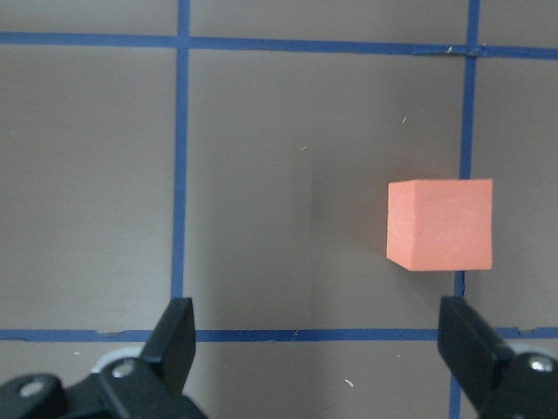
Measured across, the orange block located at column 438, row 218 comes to 77 millimeters.
